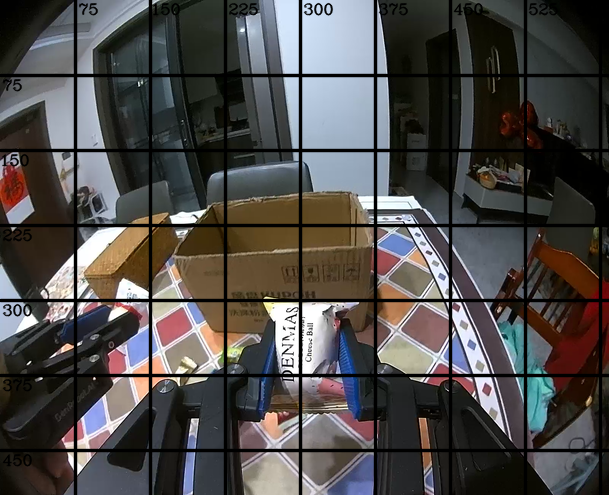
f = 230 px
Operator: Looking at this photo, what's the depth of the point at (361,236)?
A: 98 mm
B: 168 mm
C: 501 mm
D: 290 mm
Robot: D: 290 mm
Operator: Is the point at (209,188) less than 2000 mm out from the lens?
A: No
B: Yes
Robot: B: Yes
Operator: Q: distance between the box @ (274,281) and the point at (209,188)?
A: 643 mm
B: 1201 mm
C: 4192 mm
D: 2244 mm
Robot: A: 643 mm
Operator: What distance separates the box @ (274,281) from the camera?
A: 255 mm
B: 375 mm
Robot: A: 255 mm
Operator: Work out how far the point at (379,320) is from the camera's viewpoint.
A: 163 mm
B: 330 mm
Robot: B: 330 mm
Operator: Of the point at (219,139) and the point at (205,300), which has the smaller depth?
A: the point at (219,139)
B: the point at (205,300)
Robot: B: the point at (205,300)
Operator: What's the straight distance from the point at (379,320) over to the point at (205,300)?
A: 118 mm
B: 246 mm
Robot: B: 246 mm
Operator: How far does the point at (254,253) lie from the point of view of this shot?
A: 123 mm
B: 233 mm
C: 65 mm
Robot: B: 233 mm
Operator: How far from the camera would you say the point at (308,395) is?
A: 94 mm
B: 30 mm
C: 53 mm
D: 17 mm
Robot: A: 94 mm
